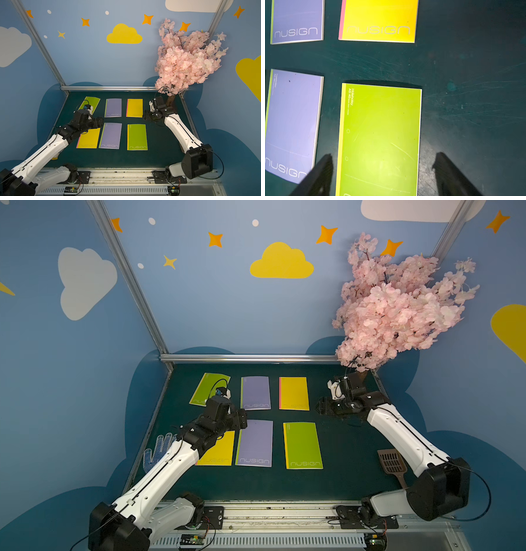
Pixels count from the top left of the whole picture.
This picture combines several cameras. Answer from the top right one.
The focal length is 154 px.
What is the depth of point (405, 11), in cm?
26.5
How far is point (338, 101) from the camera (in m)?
0.306
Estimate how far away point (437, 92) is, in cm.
24.5
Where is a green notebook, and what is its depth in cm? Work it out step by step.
Position in the image: (380, 151)
Edge pixels: (338, 150), (418, 155)
Span in the image = √((418 − 338)² + (155 − 150)²) = 80 px
True span ≈ 15.1 cm
Depth = focal length × true span / span in the image = 154 × 15.1 / 80 = 29.1 cm
